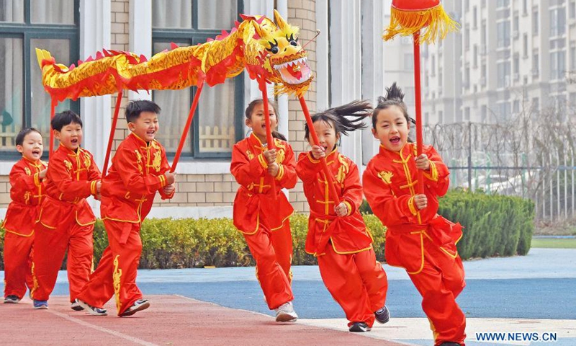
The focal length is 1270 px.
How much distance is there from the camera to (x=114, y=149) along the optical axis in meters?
16.2

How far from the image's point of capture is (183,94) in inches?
661

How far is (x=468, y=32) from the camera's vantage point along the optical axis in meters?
77.3

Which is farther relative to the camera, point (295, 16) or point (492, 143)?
point (492, 143)

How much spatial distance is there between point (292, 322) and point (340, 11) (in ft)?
28.8

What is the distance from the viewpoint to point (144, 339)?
8.66m

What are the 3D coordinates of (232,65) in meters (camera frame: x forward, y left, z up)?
(10.11, 0.44, 0.85)

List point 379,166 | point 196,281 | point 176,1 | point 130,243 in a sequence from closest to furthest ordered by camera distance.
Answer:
point 379,166
point 130,243
point 196,281
point 176,1

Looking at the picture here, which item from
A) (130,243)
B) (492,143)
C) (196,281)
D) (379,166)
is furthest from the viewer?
(492,143)

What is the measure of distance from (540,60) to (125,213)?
56862 millimetres

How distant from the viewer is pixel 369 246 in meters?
9.50

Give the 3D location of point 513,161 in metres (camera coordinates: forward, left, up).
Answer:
(26.53, -4.70, 0.25)

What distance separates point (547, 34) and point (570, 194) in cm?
3989

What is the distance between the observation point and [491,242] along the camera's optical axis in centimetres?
1753

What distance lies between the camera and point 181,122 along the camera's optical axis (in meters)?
16.7

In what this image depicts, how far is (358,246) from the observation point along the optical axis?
30.8 ft

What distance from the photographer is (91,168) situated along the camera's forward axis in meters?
10.9

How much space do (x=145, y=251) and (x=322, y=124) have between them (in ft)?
19.9

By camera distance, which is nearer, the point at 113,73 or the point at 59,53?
the point at 113,73

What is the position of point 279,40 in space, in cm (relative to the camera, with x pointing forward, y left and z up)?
(945, 6, 98)

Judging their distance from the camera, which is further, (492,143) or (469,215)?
(492,143)

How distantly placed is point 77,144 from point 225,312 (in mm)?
1925

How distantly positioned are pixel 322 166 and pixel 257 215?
0.92 m
